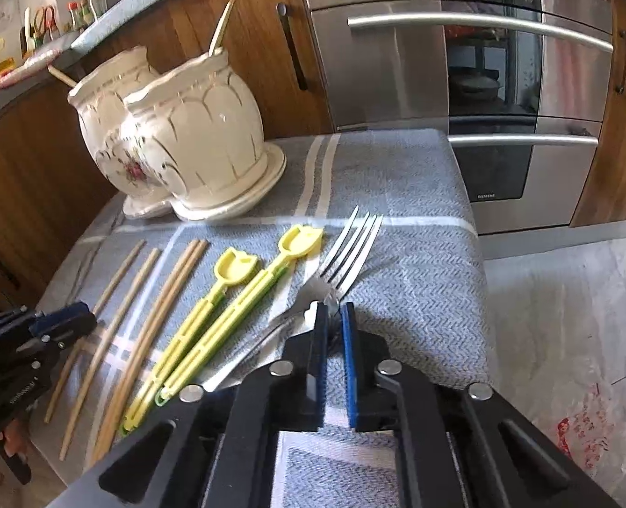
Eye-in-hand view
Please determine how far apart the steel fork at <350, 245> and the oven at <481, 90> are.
approx 0.427 m
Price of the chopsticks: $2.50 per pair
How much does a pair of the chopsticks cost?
$2.50
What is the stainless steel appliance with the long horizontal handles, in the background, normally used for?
Baking and cooking food
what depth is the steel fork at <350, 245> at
Estimated at 0.166 m.
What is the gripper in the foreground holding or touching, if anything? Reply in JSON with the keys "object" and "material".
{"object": "fork", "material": "metal"}
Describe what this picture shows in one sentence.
A black gripper reaches over a table with a grey-blue cloth in a kitchen, where chopsticks, yellow-handled utensils, metal forks and cream ceramic pots are laid out.
